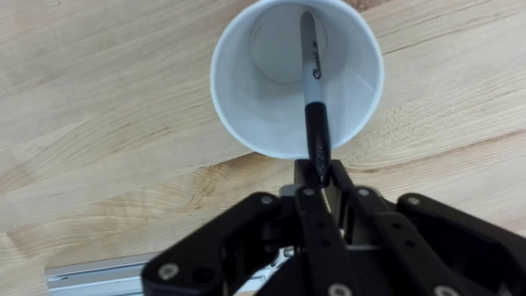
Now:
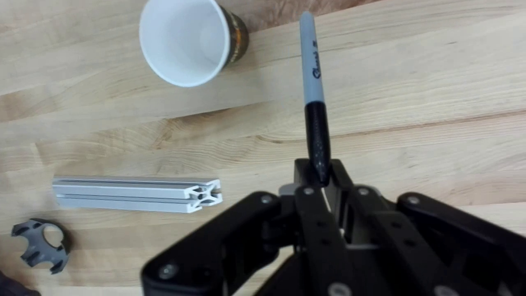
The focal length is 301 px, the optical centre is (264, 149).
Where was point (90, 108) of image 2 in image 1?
[84, 171]
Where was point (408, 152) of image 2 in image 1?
out of view
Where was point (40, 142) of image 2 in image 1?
[14, 230]
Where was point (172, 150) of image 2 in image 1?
[218, 206]
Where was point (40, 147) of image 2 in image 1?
[15, 236]
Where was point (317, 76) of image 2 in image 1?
moved
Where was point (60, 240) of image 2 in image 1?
out of view
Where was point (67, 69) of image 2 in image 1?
[37, 122]
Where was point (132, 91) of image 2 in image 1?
[146, 138]
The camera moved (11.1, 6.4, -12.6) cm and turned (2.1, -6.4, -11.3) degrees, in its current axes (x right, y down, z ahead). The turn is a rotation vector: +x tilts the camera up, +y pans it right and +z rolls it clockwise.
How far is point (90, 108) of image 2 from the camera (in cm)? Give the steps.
Same point in image 1: (84, 171)
Lens distortion: small
With the camera's turn undone = (84, 171) rotated by (-2.1, 6.4, 11.3) degrees = (125, 150)
Parallax in y = 150 - 108 = 42 px
Pixels from centre = 150 - 149 = 1 px
Depth = (focal length · move down - pixels from centre · move ahead) / parallax = (301 · 6.4 - 1 · (-12.6)) / 42 = (1926.4 - (-12.6)) / 42 = 1939 / 42 = 46.2 cm
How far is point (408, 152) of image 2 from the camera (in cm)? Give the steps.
Same point in image 1: out of view, so can't triangulate
Depth by eye ≈ 36.7 cm
